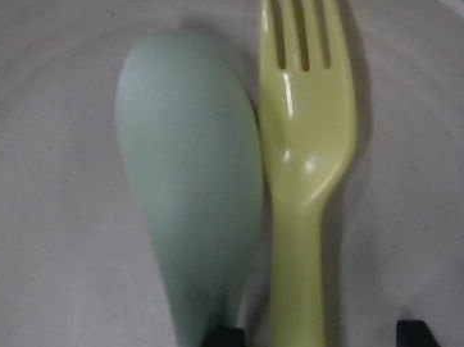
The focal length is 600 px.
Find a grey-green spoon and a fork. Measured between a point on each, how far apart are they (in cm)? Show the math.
Grey-green spoon: at (186, 154), depth ≈ 14.3 cm
Fork: at (303, 129), depth ≈ 14.7 cm
Difference in the image plane ≈ 2.9 cm
Depth difference = 14.7 - 14.3 = 0.4 cm
Distance = √(difference in the image plane² + depth difference²) = √(2.9² + 0.4²) = 2.9 cm
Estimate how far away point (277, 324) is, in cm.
15.1
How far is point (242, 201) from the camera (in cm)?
14.8
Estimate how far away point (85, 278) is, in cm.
16.3
